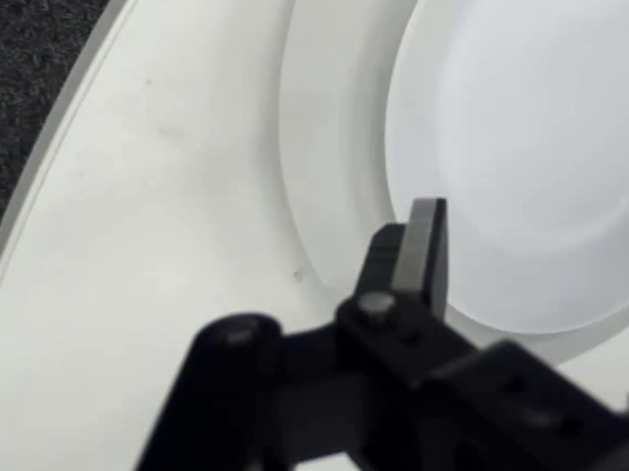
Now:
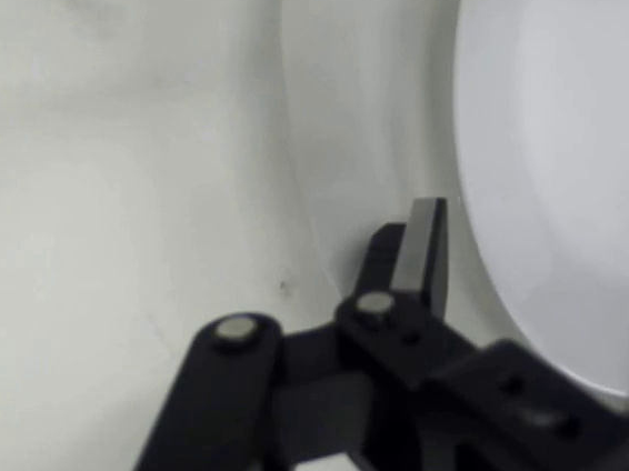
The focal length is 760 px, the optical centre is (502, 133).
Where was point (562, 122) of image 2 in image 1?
[478, 156]
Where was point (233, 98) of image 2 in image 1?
[257, 167]
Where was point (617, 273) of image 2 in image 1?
[528, 249]
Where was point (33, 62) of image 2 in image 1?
[143, 164]
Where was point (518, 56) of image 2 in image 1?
[441, 119]
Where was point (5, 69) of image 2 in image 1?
[129, 170]
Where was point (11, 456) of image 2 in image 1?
[148, 377]
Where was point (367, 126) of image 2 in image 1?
[338, 182]
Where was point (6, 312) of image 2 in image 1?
[139, 300]
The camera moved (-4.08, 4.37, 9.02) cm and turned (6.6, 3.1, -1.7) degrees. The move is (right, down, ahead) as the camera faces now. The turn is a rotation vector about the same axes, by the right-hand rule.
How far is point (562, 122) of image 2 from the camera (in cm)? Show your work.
In image 1: (478, 156)
Lens distortion: small
Corrected for the turn = (478, 156) rotated by (-6.6, -3.1, 1.7) degrees = (434, 243)
Shift in x = 434 - 562 = -128 px
Pixels from centre = 434 - 502 = -68 px
Depth = (focal length * move right - pixels from centre * move ahead) / shift = (760 * (-4.08) - (-68) * 9.02) / (-128) = (-3100.8 - (-613.36)) / (-128) = -2487.44 / (-128) = 19.4 cm
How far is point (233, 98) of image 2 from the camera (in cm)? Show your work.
In image 1: (257, 167)
Lens distortion: small
Corrected for the turn = (257, 167) rotated by (-6.6, -3.1, 1.7) degrees = (205, 249)
Shift in y = 249 - 98 = 151 px
Pixels from centre = 249 - 133 = 116 px
Depth = (focal length * move down - pixels from centre * move ahead) / shift = (760 * 4.37 - 116 * 9.02) / 151 = (3321.2 - 1046.32) / 151 = 2274.88 / 151 = 15.1 cm
